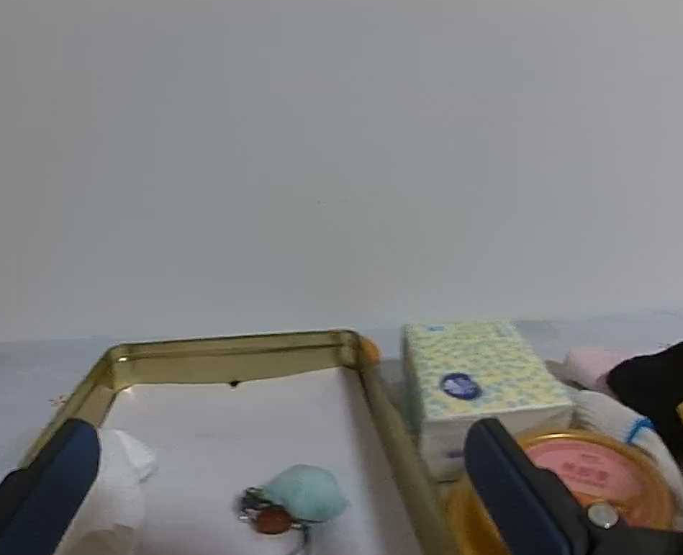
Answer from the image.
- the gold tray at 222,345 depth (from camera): 33.5 cm
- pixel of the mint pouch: 306,493
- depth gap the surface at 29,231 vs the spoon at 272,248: spoon not found
